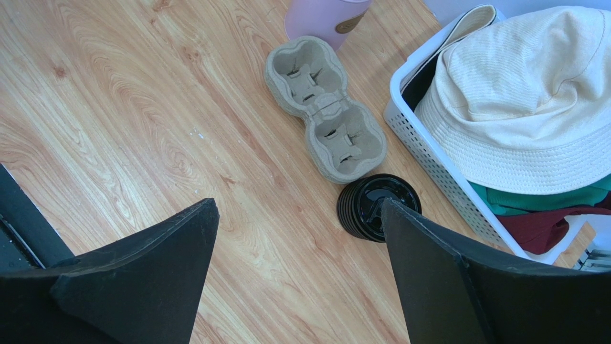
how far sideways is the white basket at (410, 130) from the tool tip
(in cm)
Right: 16.0 centimetres

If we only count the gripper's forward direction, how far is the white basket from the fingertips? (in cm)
~25.2 centimetres

